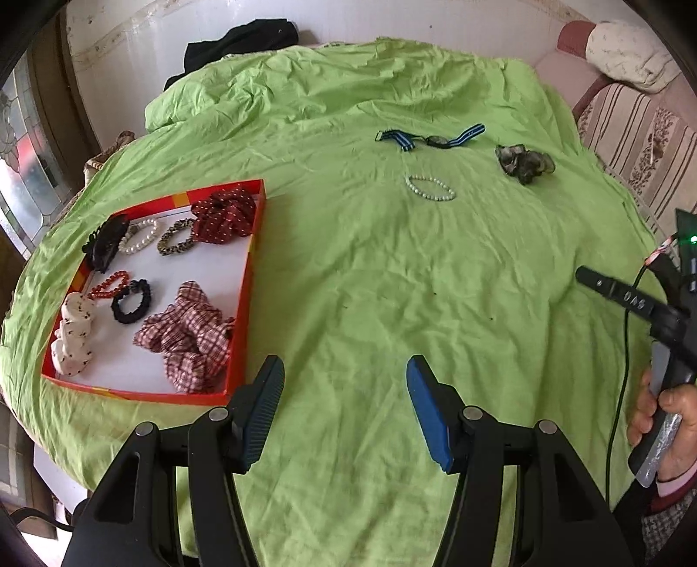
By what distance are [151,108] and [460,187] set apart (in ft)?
2.631

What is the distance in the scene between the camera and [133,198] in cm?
33.4

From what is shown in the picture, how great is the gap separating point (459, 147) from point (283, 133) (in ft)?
1.108

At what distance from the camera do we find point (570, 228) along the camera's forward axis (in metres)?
0.278

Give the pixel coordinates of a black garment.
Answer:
(239, 42)

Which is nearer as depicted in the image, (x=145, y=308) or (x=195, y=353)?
(x=195, y=353)

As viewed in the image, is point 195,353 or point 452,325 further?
point 452,325

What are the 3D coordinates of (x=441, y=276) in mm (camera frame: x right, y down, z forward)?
(90, -13, 242)

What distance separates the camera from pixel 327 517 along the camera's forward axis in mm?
124

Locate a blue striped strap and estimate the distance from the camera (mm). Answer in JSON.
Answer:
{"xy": [431, 138], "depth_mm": 423}

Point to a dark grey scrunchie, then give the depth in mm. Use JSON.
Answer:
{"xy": [524, 162], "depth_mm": 307}

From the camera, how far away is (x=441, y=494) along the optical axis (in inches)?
5.08

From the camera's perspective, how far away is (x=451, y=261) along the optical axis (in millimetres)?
253

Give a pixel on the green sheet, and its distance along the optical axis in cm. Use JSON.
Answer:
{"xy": [392, 284], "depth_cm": 23.6}

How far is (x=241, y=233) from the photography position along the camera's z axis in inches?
10.41

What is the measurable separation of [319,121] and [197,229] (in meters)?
0.350

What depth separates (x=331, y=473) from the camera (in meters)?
0.142

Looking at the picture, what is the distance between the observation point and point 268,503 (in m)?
0.128

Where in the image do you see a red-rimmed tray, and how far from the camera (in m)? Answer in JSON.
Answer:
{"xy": [249, 279], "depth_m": 0.222}

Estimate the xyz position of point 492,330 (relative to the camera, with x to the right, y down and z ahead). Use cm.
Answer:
(12.3, 3.3, 20.0)

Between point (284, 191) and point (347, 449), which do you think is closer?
point (347, 449)

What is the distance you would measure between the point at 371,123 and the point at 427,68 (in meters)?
0.204

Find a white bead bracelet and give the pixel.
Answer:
(429, 187)
